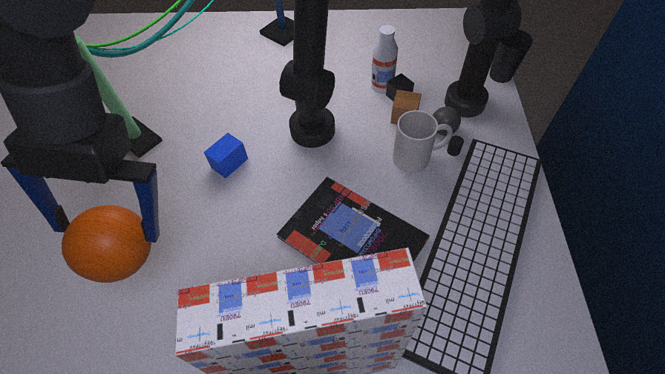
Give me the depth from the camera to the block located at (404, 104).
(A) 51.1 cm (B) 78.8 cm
B
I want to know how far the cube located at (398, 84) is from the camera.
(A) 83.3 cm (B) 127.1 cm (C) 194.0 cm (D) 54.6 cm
A
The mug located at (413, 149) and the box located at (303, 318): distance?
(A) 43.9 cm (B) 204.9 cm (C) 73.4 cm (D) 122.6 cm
A
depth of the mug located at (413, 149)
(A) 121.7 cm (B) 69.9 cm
B
